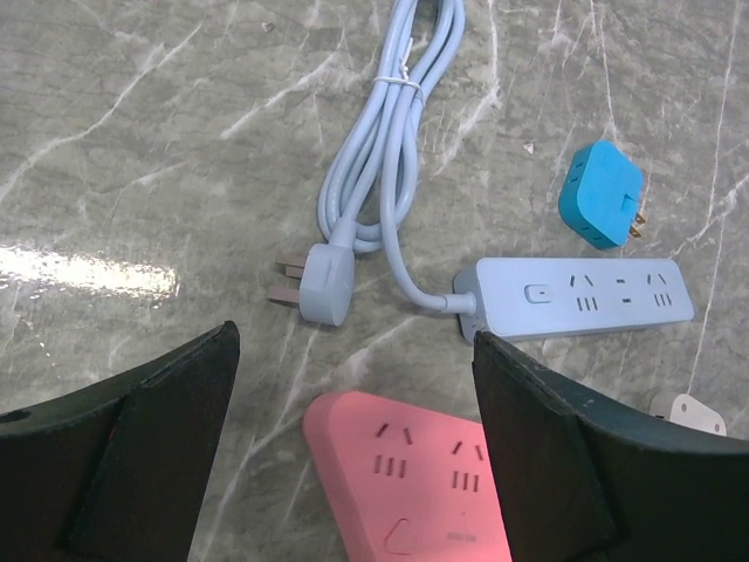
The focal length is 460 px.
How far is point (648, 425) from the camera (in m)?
0.075
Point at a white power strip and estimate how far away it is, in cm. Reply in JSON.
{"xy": [529, 297], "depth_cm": 24.8}
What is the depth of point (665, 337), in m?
0.342
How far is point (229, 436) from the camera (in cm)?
20.8
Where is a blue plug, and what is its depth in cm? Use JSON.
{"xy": [599, 196], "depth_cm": 30.4}
